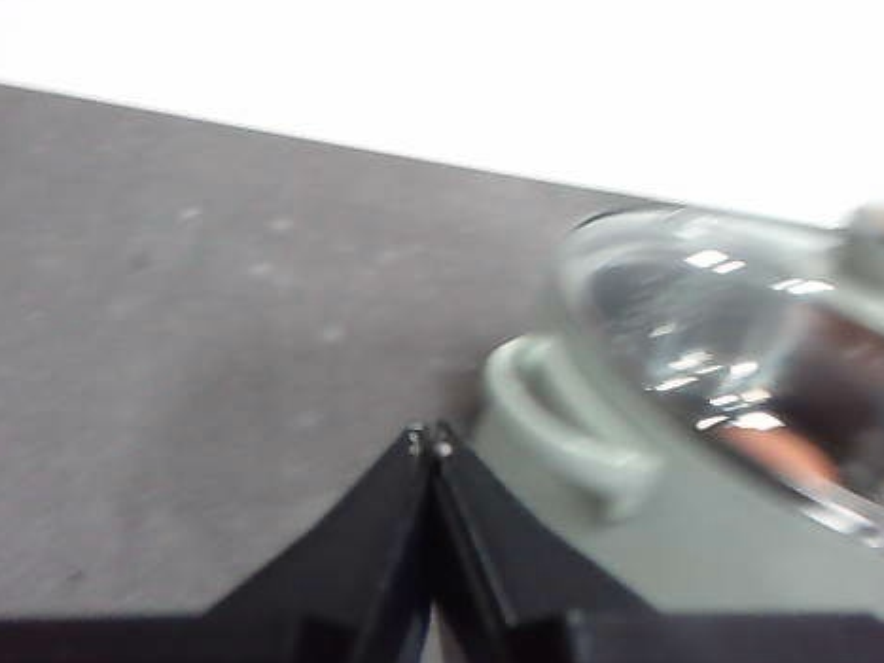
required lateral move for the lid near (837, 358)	Right
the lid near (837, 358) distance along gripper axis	19 centimetres
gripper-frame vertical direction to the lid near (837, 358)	Down
